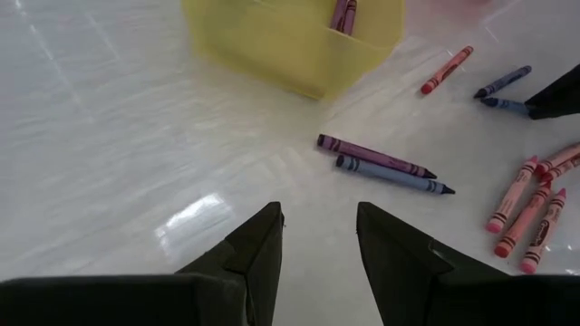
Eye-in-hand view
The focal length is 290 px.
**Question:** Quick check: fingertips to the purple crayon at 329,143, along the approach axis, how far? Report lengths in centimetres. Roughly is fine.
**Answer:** 9 cm

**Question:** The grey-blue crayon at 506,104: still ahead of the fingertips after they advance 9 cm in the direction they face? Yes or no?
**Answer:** yes

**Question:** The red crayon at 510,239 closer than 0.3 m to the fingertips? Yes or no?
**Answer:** yes

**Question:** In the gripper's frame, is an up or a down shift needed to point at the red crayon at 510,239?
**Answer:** down

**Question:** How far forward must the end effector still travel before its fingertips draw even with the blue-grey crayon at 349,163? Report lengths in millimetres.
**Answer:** 87 mm

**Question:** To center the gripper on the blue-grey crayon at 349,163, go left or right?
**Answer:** right

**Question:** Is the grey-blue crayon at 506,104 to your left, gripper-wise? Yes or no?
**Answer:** no

